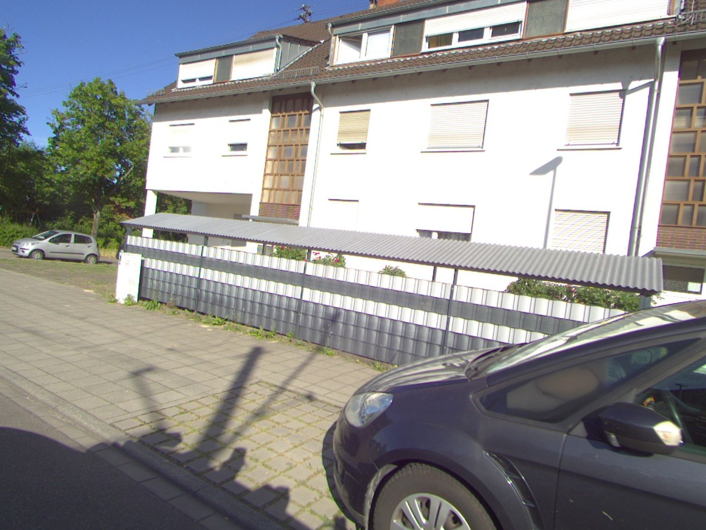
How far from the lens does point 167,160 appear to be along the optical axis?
1915cm

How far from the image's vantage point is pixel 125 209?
198 feet

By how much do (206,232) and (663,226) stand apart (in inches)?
376

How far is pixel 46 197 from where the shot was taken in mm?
44935

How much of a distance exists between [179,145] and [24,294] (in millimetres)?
10988

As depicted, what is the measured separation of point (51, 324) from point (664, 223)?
11892 millimetres

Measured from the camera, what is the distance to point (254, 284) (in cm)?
766

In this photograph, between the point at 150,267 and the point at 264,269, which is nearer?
the point at 264,269

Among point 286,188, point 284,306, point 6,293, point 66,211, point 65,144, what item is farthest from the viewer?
point 66,211

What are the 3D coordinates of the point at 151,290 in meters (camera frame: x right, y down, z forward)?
(-4.10, 0.51, 9.14)

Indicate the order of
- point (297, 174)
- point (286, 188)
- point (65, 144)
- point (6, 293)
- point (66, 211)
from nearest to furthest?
point (6, 293) → point (297, 174) → point (286, 188) → point (65, 144) → point (66, 211)

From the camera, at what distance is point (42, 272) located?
13.5m

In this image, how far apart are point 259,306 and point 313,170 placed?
8.00m

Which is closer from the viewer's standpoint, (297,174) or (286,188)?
(297,174)

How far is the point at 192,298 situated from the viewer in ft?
27.9

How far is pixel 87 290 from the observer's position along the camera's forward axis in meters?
10.4

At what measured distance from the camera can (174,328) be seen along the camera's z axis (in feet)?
24.4

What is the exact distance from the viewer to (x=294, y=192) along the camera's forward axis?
15.7 meters

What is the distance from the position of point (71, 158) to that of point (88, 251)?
7.64m

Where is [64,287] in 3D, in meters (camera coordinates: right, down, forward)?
(-6.70, 0.52, 10.56)

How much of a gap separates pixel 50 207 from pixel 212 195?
38.1 metres

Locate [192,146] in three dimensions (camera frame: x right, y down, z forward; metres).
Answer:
(-6.50, -4.60, 18.29)
